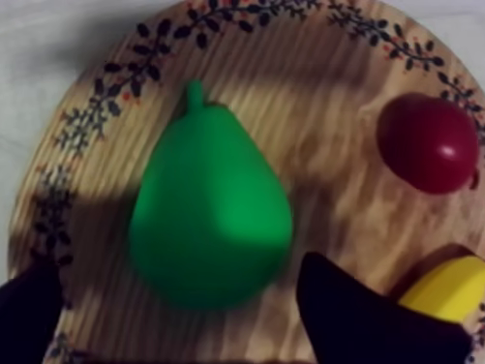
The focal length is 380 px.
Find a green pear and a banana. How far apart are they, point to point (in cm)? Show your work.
Green pear: pixel (209, 213), depth ≈ 11.8 cm
Banana: pixel (450, 288), depth ≈ 15.3 cm
Offset across the image ≈ 13.2 cm
Depth offset = 15.3 - 11.8 = 3.5 cm
Straight-line distance = √(offset across the image² + depth offset²) = √(13.2² + 3.5²) = 13.7 cm
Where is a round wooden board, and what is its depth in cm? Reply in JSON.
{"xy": [294, 96], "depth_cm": 16.9}
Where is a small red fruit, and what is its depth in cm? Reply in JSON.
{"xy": [429, 143], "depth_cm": 14.1}
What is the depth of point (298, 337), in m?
0.177
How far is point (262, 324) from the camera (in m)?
0.176
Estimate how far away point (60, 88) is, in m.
0.165
